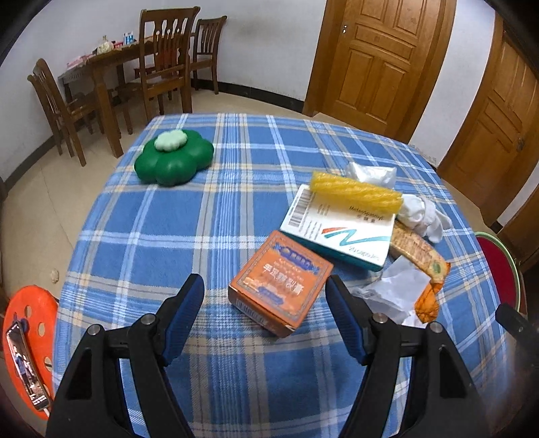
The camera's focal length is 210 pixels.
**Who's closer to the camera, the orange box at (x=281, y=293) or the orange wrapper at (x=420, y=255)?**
orange box

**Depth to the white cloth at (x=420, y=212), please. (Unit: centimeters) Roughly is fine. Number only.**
17

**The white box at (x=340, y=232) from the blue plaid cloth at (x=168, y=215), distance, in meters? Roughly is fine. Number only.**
0.15

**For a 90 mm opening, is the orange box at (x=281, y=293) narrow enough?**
yes

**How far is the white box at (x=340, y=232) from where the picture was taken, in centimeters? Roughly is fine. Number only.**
15

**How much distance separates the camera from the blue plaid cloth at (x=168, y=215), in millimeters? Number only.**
181

